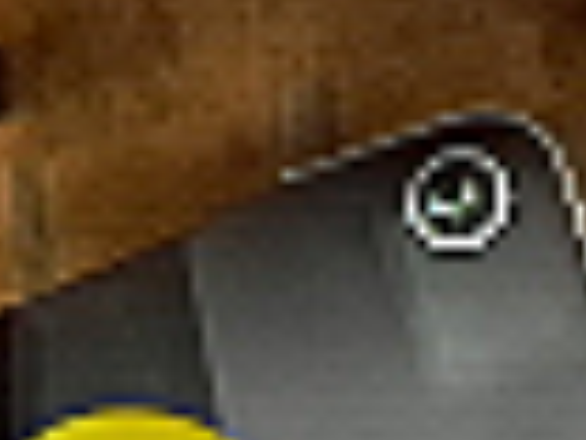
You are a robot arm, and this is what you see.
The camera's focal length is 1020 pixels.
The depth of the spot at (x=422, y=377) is 53.2 cm.
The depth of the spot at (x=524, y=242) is 52.6 cm.
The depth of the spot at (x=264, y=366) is 57.2 cm.
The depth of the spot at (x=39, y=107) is 102.5 cm.
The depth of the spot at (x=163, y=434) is 19.0 cm.
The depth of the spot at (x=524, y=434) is 50.7 cm.
